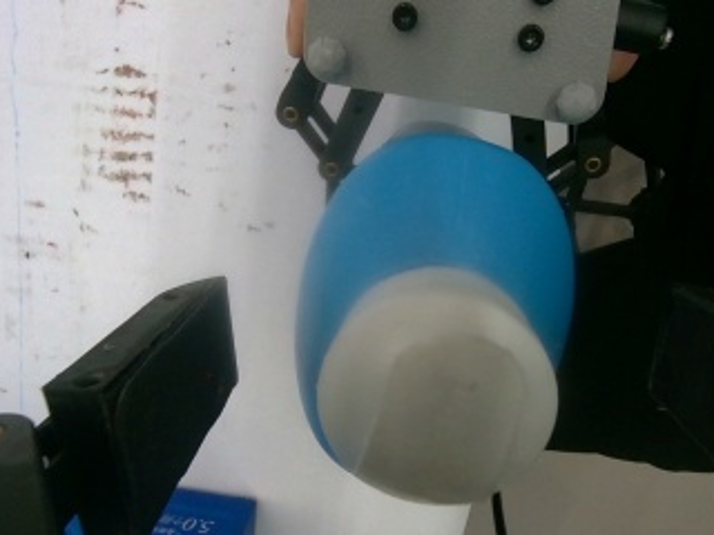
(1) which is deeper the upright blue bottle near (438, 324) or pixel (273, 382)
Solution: pixel (273, 382)
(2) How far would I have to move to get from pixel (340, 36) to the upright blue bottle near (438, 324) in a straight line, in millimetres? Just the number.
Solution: 81
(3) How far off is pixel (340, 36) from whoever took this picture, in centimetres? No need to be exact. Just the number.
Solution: 12
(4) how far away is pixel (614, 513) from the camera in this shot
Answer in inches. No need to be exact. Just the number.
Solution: 45
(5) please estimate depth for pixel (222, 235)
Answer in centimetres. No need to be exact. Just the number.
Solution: 28
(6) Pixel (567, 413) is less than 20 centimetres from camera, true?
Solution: no
